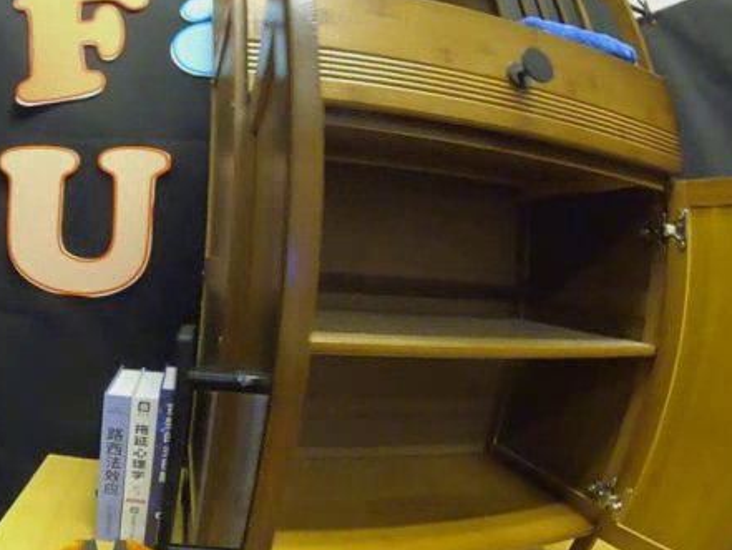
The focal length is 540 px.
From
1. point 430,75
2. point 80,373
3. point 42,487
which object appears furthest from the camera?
point 80,373

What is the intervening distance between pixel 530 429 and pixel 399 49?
28.02 inches

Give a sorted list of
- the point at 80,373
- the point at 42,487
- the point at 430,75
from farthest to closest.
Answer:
the point at 80,373 > the point at 42,487 > the point at 430,75

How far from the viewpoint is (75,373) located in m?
0.849

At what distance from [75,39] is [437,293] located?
2.669 feet

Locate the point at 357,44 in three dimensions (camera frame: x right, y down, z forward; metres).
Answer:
(0.011, -0.205, 0.399)

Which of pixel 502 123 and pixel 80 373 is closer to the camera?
pixel 502 123

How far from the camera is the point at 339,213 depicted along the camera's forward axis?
76.1 cm

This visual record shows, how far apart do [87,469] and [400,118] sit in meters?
0.866

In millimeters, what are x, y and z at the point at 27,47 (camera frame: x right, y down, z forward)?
(-578, -505, 761)

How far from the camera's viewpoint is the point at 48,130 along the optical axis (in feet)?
2.593

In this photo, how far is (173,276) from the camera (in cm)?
89.9

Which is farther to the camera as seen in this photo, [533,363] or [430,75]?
[533,363]

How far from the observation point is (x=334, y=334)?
0.418 m

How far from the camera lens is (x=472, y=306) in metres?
0.859

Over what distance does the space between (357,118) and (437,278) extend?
1.476ft

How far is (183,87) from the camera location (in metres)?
0.879

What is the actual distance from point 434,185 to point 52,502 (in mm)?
830

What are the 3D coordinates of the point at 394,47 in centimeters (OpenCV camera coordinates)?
(4.1, -20.6, 41.1)

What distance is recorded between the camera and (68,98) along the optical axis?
799 millimetres

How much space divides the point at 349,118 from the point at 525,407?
0.686 metres

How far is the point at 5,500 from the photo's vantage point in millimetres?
835
